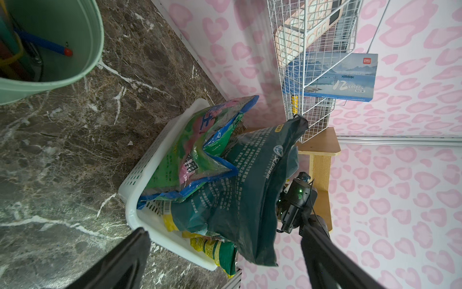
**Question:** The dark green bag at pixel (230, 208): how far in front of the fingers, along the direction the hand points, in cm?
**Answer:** approx. 10.7 cm

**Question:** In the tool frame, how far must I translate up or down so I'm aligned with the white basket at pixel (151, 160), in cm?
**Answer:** 4.3 cm down

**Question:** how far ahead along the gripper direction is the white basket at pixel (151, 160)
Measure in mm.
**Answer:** approx. 144 mm

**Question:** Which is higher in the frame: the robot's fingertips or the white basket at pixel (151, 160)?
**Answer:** the white basket at pixel (151, 160)

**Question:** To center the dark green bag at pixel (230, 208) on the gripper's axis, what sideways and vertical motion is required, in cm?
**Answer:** 0.6 cm right; 9.4 cm down

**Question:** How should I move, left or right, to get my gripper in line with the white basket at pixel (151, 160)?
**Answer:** left

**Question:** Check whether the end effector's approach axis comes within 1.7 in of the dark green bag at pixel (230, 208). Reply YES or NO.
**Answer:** NO

